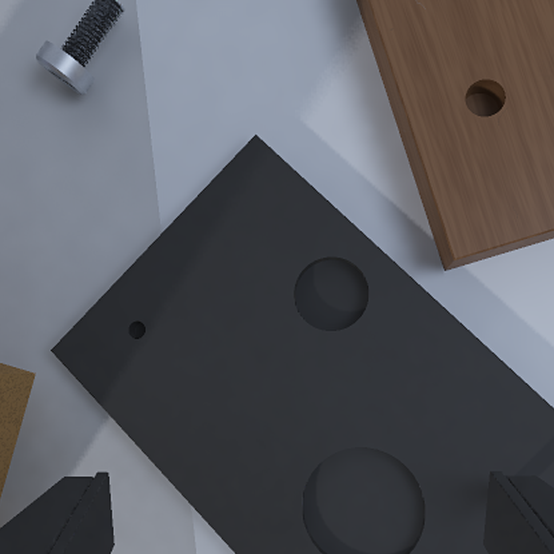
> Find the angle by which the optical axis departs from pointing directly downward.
12°.
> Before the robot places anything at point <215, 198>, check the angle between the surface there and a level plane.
0°.
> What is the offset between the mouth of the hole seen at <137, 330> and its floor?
0.2 inches.
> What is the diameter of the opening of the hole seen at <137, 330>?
0.2 inches.
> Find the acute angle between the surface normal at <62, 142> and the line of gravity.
0°.
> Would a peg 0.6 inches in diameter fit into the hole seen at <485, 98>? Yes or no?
No.
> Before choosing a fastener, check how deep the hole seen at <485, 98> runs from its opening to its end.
0.3 inches.
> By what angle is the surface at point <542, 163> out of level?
0°.
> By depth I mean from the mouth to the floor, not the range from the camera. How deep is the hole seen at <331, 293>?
0.2 inches.
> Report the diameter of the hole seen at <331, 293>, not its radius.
0.9 inches.
